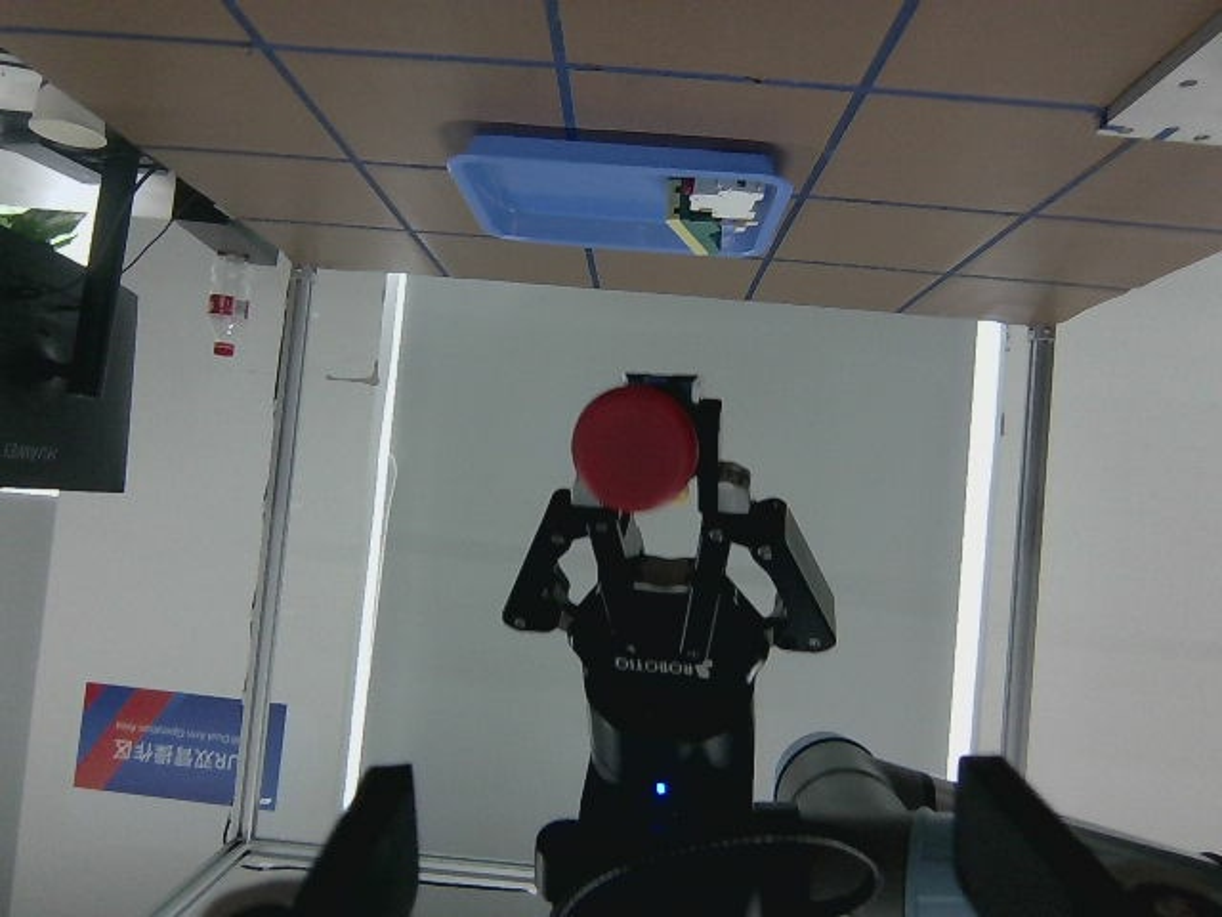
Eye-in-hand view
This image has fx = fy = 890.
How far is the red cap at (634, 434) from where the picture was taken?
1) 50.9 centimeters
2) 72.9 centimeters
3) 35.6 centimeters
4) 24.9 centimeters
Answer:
3) 35.6 centimeters
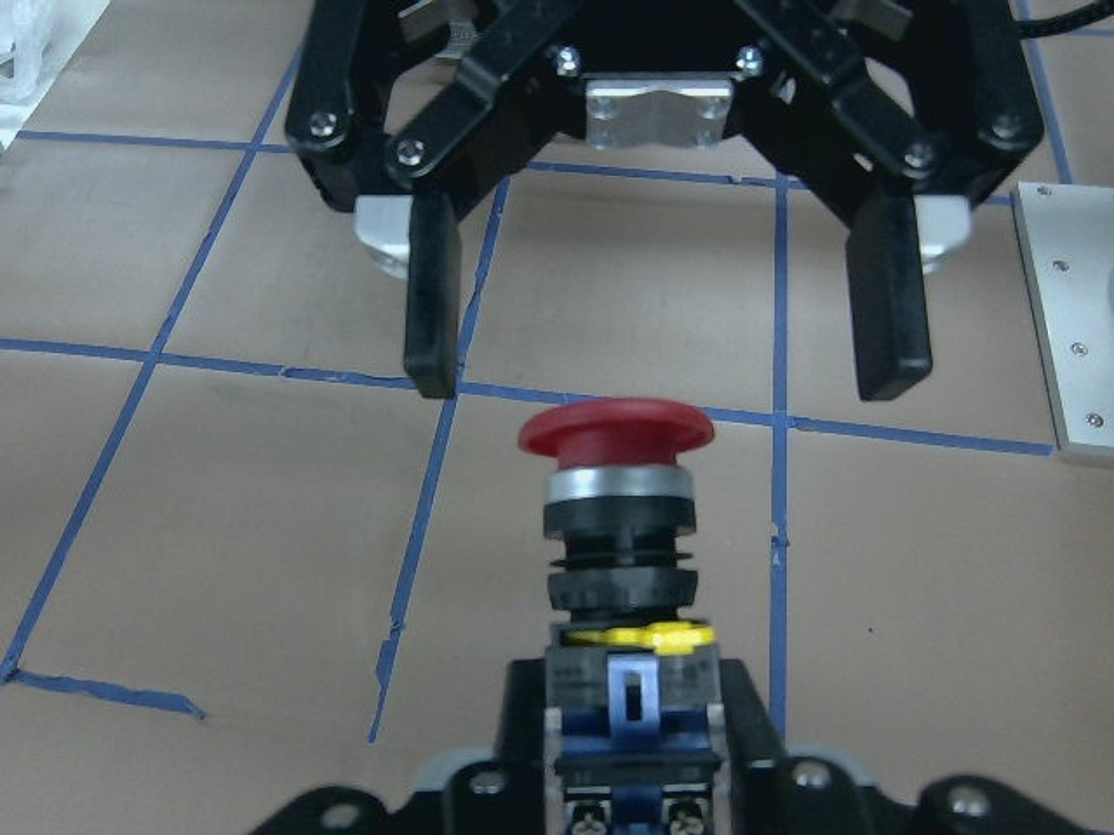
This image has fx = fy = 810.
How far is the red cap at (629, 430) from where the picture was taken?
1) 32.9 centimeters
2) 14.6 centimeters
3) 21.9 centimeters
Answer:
2) 14.6 centimeters
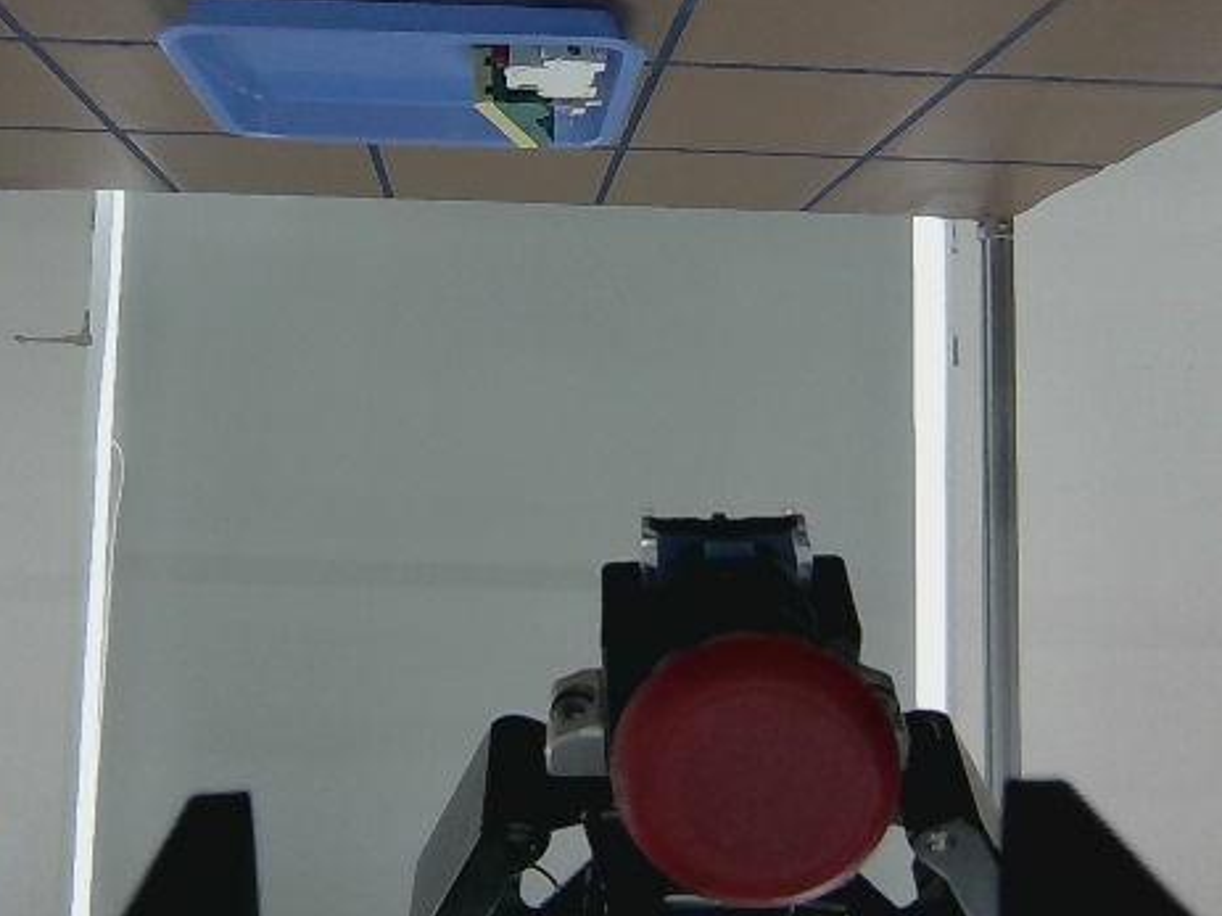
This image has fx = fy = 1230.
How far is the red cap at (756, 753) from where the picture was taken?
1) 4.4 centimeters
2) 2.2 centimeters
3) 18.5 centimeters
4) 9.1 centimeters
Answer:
3) 18.5 centimeters
